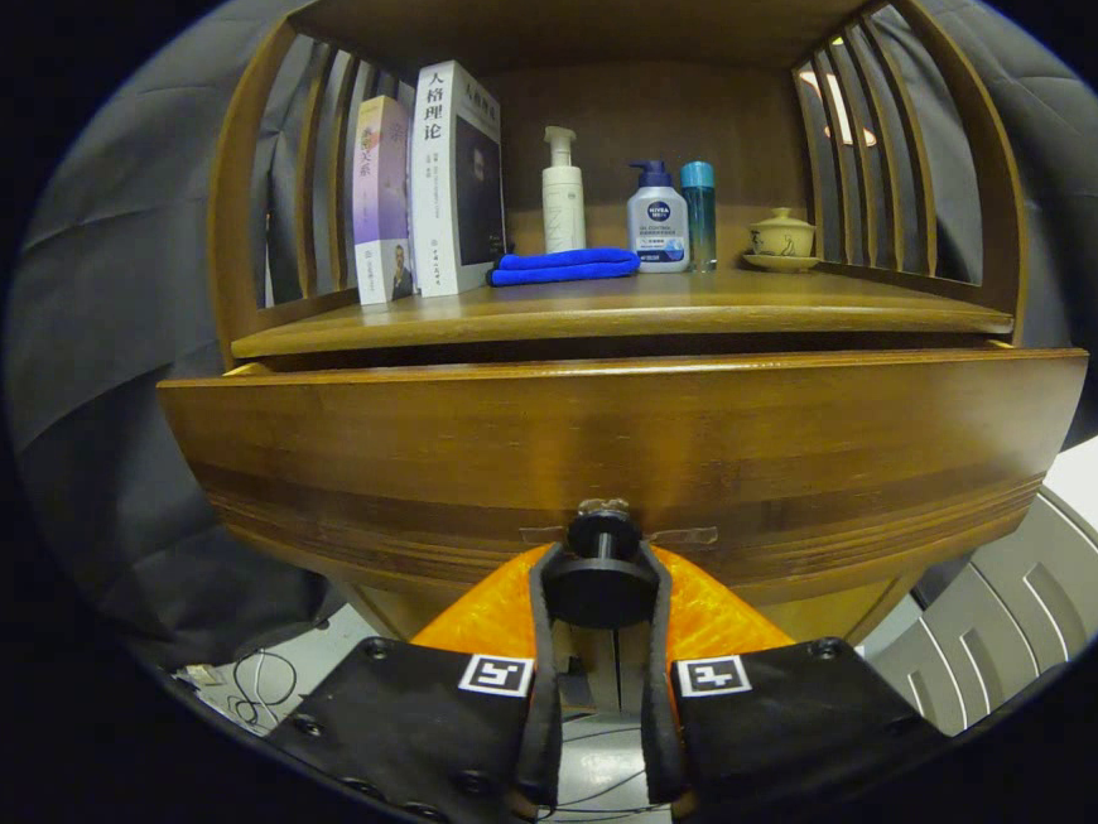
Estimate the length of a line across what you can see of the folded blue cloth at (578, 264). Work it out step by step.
Physical span ≈ 13.6 cm
Edges: (490, 272), (640, 260)
Span in pixels = √((640 − 490)² + (272 − 260)²) = 150 px
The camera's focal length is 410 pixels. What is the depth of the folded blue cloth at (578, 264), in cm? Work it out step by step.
Depth = focal length × physical span / span in pixels = 410 × 13.6 / 150 = 37.2 cm
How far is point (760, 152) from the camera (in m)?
0.44
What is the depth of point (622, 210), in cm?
48.3
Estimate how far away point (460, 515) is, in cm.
14.5
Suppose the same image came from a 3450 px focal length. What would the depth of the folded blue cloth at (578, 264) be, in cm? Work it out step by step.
Depth = focal length × physical span / span in pixels = 3450 × 13.6 / 150 = 312.8 cm
